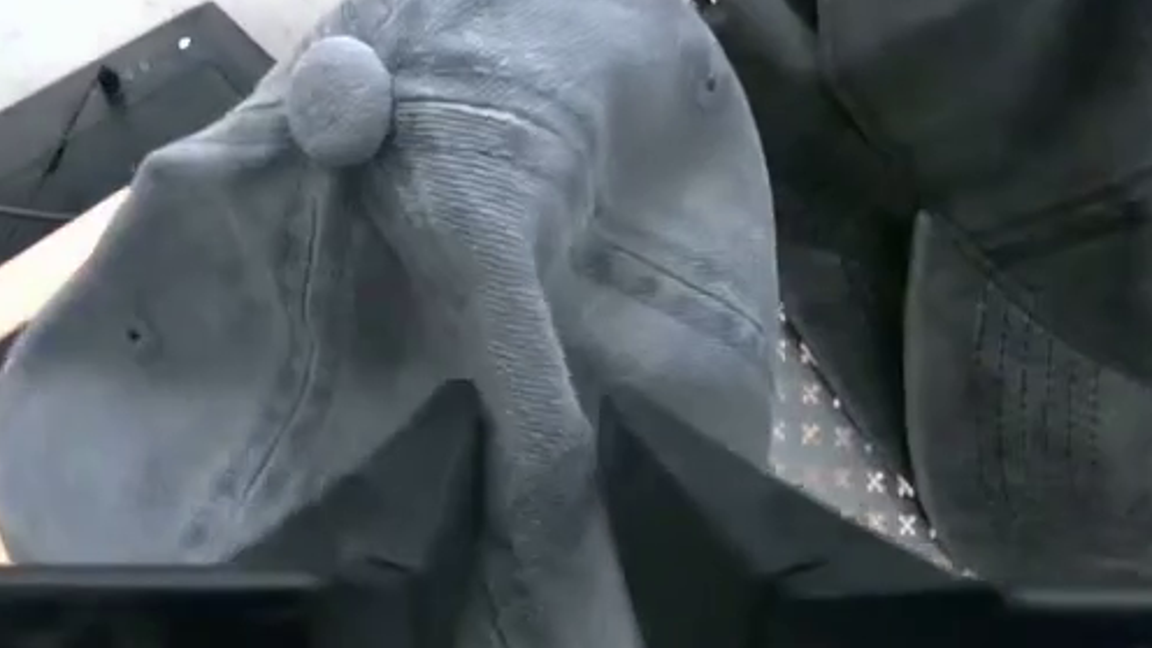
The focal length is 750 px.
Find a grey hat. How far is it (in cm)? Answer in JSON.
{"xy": [465, 210], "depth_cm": 9.8}
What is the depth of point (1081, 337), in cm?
19.5
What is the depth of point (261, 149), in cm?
10.9
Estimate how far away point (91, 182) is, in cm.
58.6
